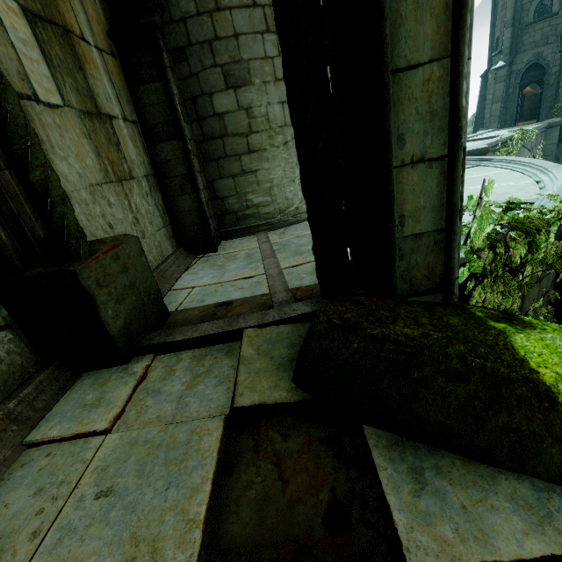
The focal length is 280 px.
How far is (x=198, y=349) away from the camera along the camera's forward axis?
8.27 ft

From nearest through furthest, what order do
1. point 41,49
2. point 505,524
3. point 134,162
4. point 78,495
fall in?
point 505,524 < point 78,495 < point 41,49 < point 134,162

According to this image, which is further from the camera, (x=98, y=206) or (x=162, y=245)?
(x=162, y=245)

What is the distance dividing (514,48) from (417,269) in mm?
26375

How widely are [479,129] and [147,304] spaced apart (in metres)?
29.3

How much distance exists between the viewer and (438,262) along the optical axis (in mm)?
2125

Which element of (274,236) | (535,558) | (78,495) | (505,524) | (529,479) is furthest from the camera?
(274,236)

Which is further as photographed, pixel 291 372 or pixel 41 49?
pixel 41 49

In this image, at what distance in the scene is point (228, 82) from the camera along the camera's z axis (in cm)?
542

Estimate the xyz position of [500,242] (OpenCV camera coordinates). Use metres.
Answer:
(2.11, -0.37, 2.69)

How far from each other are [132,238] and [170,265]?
1963 mm

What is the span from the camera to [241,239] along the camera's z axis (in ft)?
20.2

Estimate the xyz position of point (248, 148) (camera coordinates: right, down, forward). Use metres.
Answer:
(-0.67, -2.78, 5.91)

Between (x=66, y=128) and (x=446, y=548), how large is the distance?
465 centimetres

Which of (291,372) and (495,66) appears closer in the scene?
(291,372)

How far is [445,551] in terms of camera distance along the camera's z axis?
1.04 m

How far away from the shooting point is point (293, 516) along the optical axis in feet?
4.08

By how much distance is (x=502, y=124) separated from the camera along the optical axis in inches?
792

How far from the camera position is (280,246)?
5098 mm

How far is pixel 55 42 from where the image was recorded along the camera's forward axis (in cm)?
331

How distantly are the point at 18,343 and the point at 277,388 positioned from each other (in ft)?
6.96

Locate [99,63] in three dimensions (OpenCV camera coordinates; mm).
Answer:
(-2669, -3199, 4137)

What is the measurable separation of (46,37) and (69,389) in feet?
12.7
